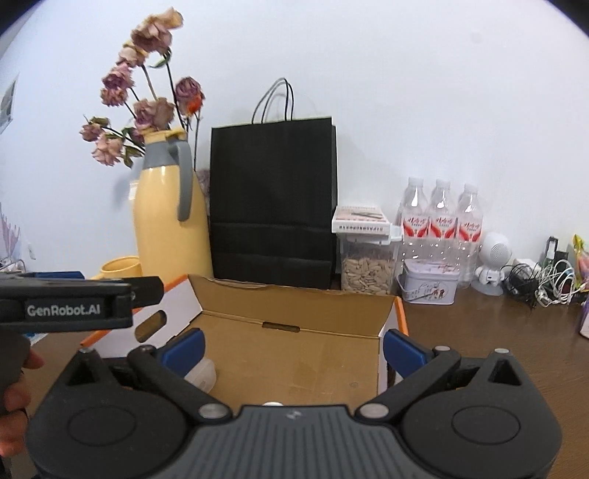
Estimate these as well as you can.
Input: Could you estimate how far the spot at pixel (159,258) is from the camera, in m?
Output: 0.423 m
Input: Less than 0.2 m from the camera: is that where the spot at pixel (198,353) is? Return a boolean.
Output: true
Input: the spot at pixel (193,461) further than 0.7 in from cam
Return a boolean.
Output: true
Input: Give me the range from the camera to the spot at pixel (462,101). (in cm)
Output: 43.5 cm
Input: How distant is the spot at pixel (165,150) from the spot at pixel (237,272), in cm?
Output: 28.7 cm
